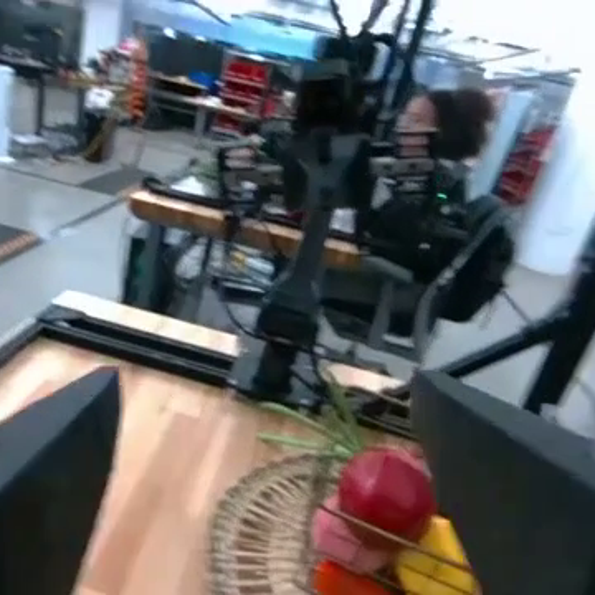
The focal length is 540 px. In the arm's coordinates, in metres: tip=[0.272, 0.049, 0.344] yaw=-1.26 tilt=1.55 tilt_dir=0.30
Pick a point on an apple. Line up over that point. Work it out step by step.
Apple: pixel (385, 490)
Spot straight below the gripper: below the picture
Offset right in the picture: about 0.161 m
Offset up in the picture: about 0.251 m
Picture right, in the arm's axes = (cos(yaw), sin(yaw)) = (cos(-1.26), sin(-1.26)) = (0.306, -0.952)
Picture up, in the arm's axes = (-sin(yaw), cos(yaw)) = (0.952, 0.306)
Move = offset right * picture right + offset up * picture up = 0.161 * (0.306, -0.952) + 0.251 * (0.952, 0.306) = (0.288, -0.076) m
New position = tip + move = (0.272, 0.049) + (0.288, -0.076) = (0.560, -0.027) m
Distance to move = sqrt(0.288^2 + (-0.076)^2) = 0.298 m
Lined up before the move (within 0.02 m)? 0.298 >= 0.02, so no
